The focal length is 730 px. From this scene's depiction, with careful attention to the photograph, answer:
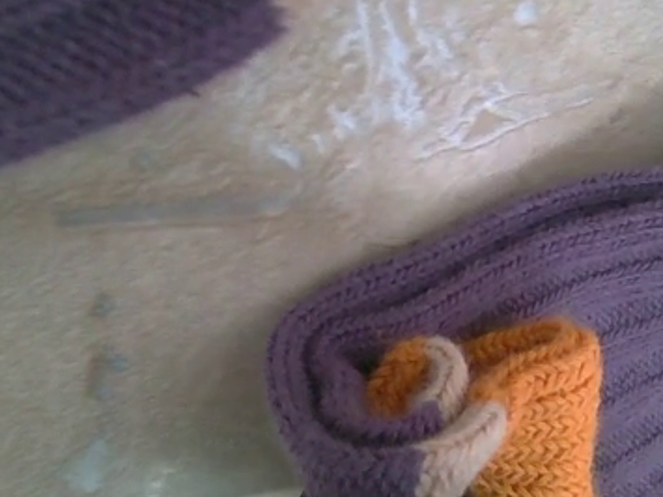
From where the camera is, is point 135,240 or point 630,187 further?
point 630,187

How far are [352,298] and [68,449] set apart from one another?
3.7 centimetres

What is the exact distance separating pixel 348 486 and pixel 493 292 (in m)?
0.036

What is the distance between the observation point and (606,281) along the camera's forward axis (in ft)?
0.332

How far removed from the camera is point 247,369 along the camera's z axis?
9.1 cm

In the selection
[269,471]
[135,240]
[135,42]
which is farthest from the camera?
[269,471]

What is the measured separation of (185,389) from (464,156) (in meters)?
0.045

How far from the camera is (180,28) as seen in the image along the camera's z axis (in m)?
0.054

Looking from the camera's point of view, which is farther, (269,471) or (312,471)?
(269,471)

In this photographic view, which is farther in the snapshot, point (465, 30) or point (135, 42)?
point (465, 30)

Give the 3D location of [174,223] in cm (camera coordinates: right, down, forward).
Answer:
(-1.7, -0.3, 7.9)

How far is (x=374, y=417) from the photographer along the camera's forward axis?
7.8cm

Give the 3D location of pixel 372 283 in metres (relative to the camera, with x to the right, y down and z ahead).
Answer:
(0.005, 0.004, 0.090)

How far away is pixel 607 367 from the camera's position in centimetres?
11.0

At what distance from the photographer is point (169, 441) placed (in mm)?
90

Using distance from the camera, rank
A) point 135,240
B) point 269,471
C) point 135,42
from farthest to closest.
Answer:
point 269,471 → point 135,240 → point 135,42

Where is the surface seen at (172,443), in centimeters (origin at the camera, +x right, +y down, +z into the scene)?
(-1.9, 2.4, 9.0)

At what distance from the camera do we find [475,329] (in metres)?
0.095

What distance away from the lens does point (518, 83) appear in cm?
9.1

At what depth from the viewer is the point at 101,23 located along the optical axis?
2.07 inches

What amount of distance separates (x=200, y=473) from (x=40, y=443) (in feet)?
0.068
